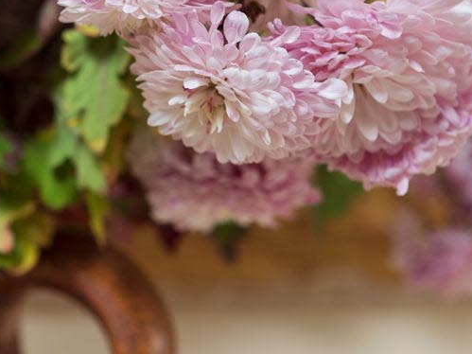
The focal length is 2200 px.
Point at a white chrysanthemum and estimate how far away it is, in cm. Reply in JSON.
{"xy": [233, 90], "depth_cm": 66.9}
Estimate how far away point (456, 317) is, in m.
1.249
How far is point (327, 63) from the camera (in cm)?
68.1
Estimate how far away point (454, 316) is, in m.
1.249
